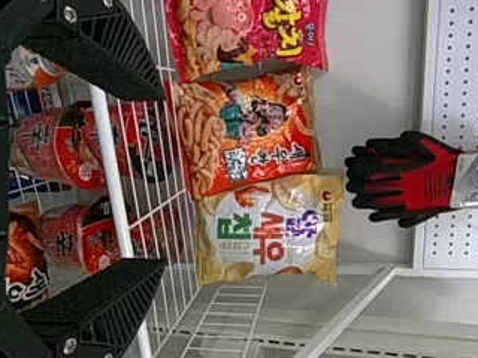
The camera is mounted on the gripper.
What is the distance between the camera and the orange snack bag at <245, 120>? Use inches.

~18.1 in

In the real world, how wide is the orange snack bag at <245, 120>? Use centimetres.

~19.8 cm

